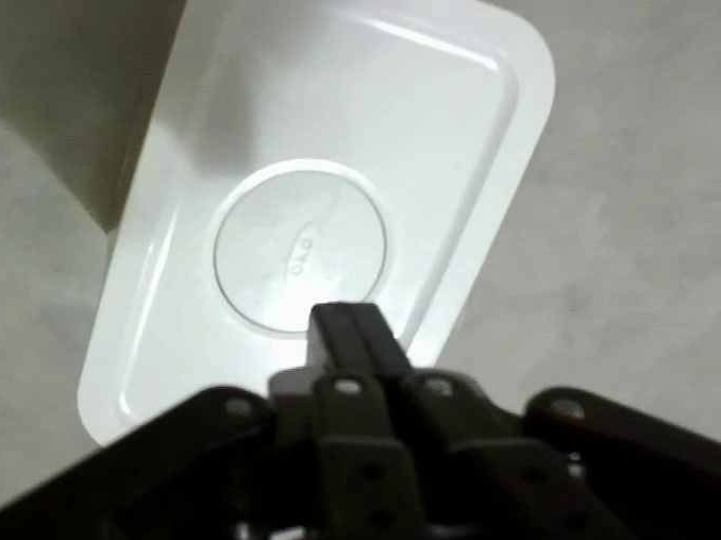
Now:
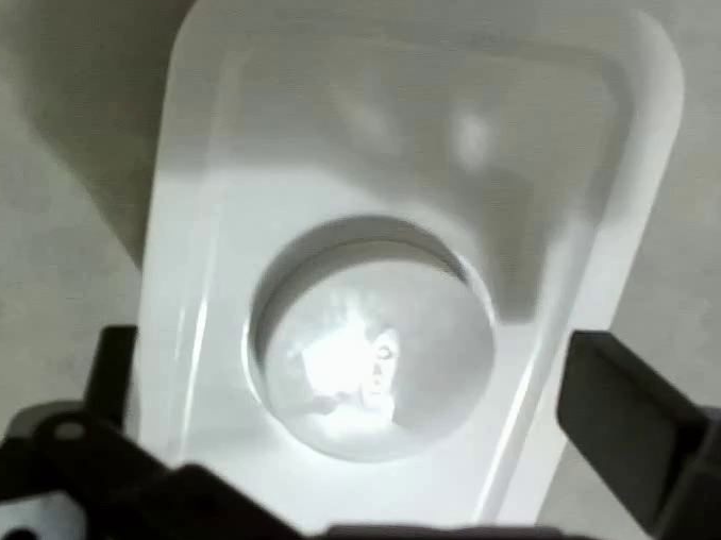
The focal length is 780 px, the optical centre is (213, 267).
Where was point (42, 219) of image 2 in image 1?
[7, 190]
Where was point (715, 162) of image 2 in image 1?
[593, 72]
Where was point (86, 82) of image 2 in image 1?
[31, 63]
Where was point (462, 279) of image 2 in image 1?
moved
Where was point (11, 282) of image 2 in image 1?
out of view
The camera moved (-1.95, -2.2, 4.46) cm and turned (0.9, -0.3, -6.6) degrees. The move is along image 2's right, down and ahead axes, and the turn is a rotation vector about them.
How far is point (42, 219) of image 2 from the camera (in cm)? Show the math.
Match in image 1: (7, 190)
Lens distortion: small
Without the rotation = (7, 190) rotated by (-0.9, 0.3, 6.6) degrees = (21, 180)
Parallax in y = 180 - 219 = -39 px
Pixels from centre = 180 - 267 = -87 px
Depth = (focal length · move down - pixels from centre · move ahead) / parallax = (780 · (-2.2) - (-87) · 4.46) / (-39) = (-1716 - (-388.02)) / (-39) = -1327.98 / (-39) = 34.1 cm
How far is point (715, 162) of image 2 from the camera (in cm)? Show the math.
Match in image 1: (593, 72)
Lens distortion: small
Without the rotation = (593, 72) rotated by (-0.9, 0.3, 6.6) degrees = (616, 130)
Parallax in x = 616 - 715 = -99 px
Pixels from centre = 616 - 213 = 403 px
Depth = (focal length · move right - pixels from centre · move ahead) / parallax = (780 · (-1.95) - 403 · 4.46) / (-99) = (-1521 - 1797.38) / (-99) = -3318.38 / (-99) = 33.5 cm
